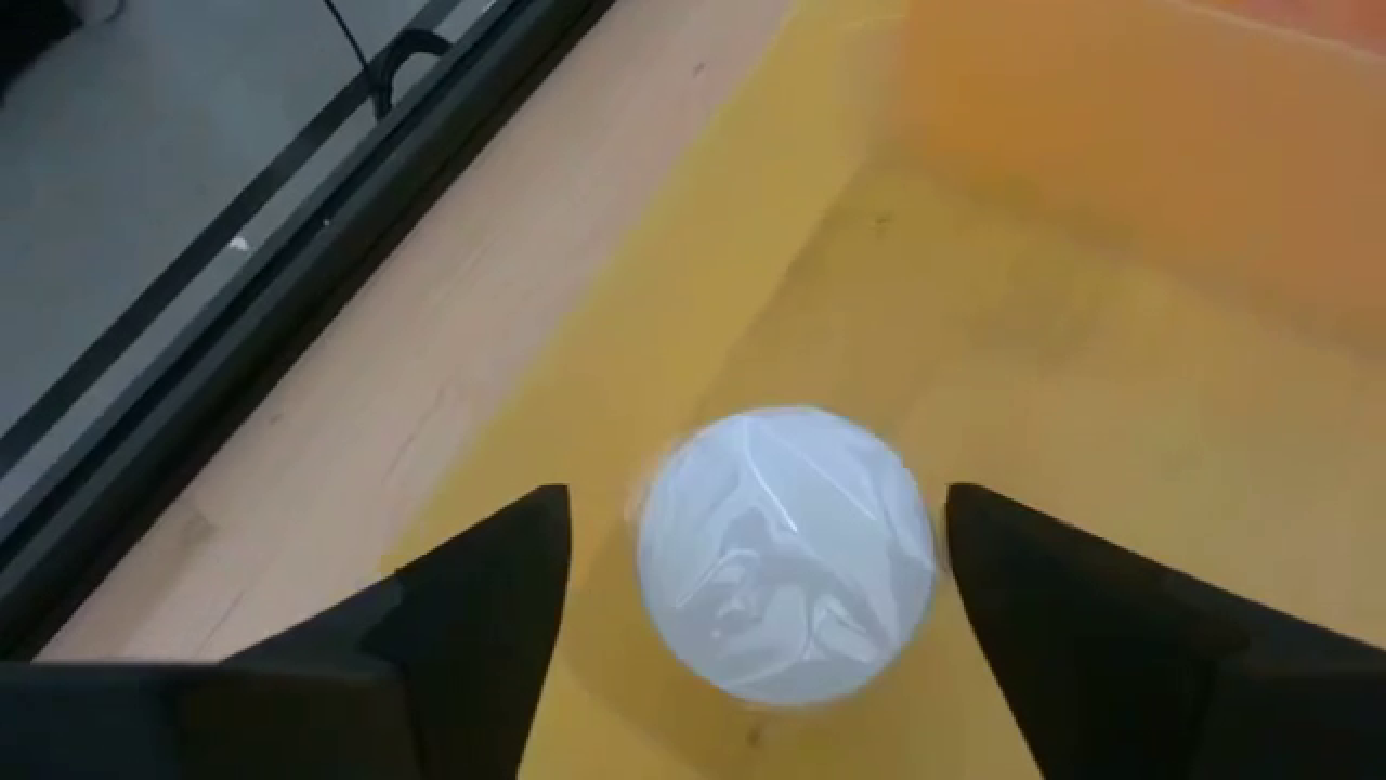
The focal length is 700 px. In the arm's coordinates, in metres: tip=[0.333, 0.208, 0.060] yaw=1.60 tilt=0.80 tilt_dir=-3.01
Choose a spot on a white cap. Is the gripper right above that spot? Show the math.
White cap: at (782, 557)
Where the gripper would land: (763, 518)
Error right in the picture ≈ 0.003 m
Error up in the picture ≈ -0.007 m
Picture right, in the arm's axes = (cos(yaw), sin(yaw)) = (cos(1.60), sin(1.60)) = (-0.029, 1.000)
Picture up, in the arm's axes = (-sin(yaw), cos(yaw)) = (-1.000, -0.029)
Move = error right · picture right + error up · picture up = 0.003 · (-0.029, 1.000) + (-0.007) · (-1.000, -0.029) = (0.007, 0.003) m
Goal = tip + move = (0.333, 0.208) + (0.007, 0.003) = (0.340, 0.211) m
Length of the move = √(0.007² + 0.003²) = 0.008 m
Lined up (within 0.02 m)? 0.008 < 0.02, so yes
